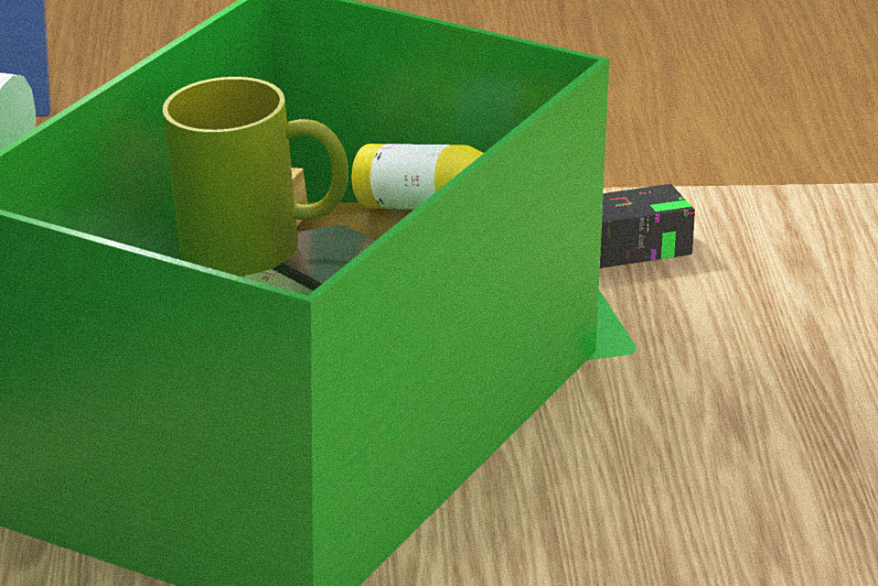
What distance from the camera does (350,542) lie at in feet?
5.51

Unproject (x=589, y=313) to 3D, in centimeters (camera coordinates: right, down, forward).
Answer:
(10.2, 1.4, 193.1)

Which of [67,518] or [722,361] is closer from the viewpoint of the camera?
[67,518]

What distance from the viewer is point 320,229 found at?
6.234 feet

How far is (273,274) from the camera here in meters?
1.93

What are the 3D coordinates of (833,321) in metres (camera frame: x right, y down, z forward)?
(0.278, 0.020, 2.001)

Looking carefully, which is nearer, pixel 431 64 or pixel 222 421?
pixel 222 421

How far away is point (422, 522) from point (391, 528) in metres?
0.04

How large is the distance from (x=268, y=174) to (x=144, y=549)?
0.830 ft

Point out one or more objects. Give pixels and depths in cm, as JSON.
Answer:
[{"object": "mug", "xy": [240, 174], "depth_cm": 177.8}]

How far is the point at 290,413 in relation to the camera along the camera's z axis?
1600mm

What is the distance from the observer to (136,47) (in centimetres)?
430.4

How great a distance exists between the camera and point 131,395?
1655mm

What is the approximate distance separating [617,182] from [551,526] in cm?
218.5

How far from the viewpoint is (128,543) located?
5.603ft

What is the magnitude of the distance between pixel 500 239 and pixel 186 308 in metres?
0.25

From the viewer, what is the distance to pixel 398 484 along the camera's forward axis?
1.72 m

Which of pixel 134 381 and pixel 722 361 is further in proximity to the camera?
pixel 722 361
